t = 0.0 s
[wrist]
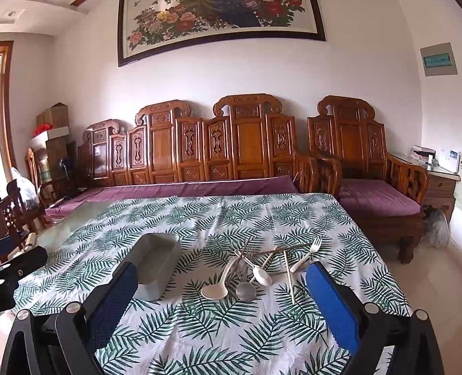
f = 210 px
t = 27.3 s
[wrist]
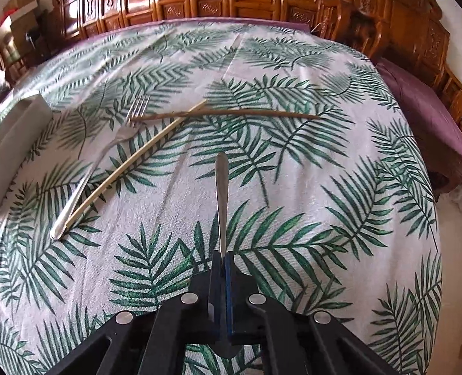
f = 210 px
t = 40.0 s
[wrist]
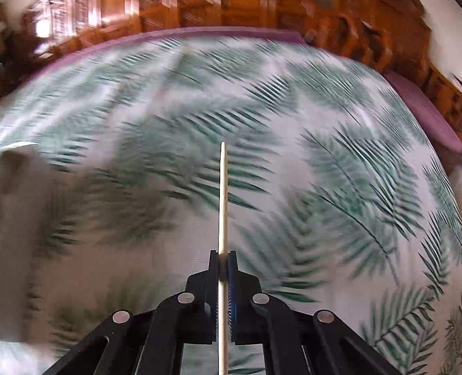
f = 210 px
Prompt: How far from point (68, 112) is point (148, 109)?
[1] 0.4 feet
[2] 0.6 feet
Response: [2] 0.6 feet

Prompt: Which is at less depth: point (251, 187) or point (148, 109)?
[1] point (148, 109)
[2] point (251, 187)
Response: [2] point (251, 187)

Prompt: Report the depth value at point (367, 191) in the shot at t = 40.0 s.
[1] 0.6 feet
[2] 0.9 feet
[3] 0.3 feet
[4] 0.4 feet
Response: [1] 0.6 feet

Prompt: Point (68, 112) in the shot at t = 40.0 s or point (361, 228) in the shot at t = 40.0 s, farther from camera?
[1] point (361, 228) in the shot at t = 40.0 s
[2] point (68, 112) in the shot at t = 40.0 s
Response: [2] point (68, 112) in the shot at t = 40.0 s

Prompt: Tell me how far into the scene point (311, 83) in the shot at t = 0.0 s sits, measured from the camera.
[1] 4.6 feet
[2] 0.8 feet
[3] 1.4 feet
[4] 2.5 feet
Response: [1] 4.6 feet

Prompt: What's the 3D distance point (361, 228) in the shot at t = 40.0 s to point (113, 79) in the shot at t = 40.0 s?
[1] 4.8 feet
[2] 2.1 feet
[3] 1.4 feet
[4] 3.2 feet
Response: [3] 1.4 feet

